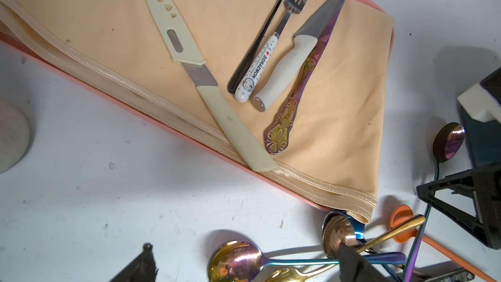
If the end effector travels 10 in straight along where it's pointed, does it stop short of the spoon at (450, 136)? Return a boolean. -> False
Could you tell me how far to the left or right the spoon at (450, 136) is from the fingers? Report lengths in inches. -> 11 in right
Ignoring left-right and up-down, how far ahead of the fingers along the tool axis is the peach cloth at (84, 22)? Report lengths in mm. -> Approximately 145 mm
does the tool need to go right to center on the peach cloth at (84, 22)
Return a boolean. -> False
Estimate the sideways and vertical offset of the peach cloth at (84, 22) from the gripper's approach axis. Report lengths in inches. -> 6 in left, 4 in up
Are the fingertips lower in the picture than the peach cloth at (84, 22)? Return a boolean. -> True
